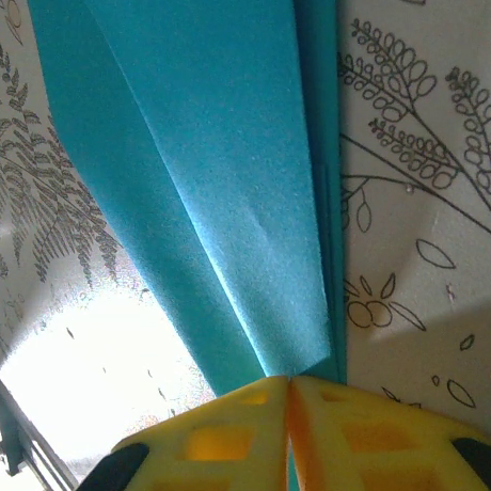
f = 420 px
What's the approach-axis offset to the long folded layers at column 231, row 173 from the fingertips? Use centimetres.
0.9 centimetres.
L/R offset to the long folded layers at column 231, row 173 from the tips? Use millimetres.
14 millimetres to the left.
